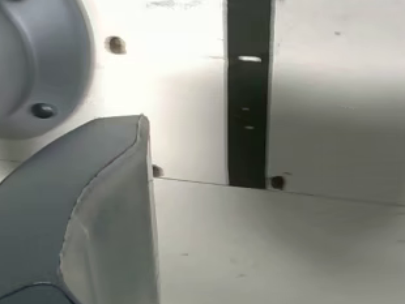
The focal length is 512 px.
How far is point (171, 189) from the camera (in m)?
0.28
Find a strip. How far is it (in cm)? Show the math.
Position in the image: (249, 24)
Endpoints: (226, 21), (272, 21)
Apparent size = 272 - 226 = 46 px
Actual size: about 1.9 cm
Depth = focal length * actual size / apparent size = 512 * 1.9 / 46 = 21.1 cm
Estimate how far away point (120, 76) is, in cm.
24.9
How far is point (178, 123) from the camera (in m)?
0.25
